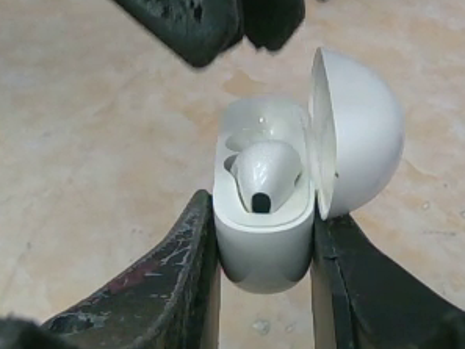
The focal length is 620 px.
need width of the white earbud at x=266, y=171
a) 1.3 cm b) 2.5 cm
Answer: a) 1.3 cm
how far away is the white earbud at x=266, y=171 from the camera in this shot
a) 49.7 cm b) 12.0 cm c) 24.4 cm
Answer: b) 12.0 cm
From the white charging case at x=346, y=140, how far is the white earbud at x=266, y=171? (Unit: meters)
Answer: 0.017 m.
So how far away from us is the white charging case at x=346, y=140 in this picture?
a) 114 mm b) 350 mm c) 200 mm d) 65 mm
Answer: a) 114 mm
